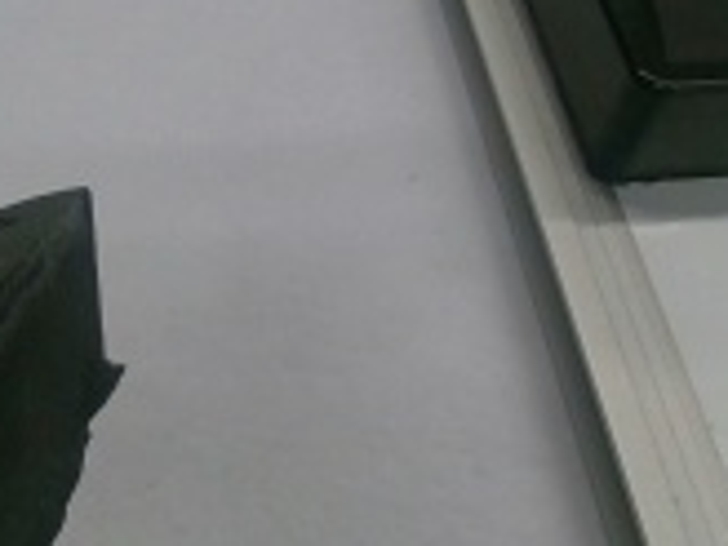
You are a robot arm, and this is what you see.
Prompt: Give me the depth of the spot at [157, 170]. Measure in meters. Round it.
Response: About 0.19m.

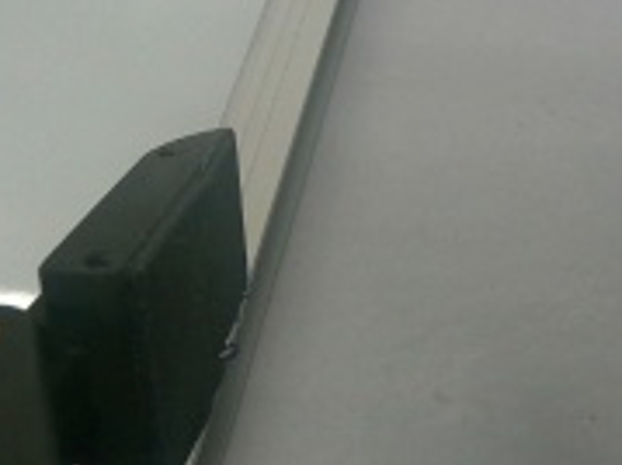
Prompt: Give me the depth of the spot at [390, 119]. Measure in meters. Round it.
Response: About 0.16m.

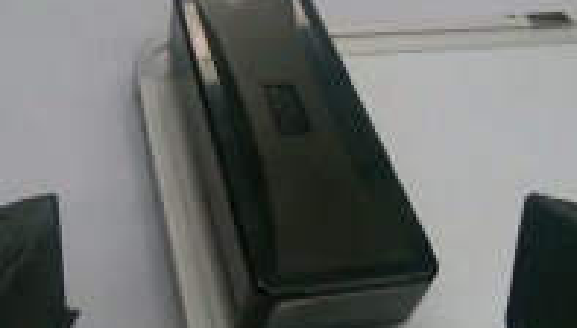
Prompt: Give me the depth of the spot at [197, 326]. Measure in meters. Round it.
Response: About 0.16m.

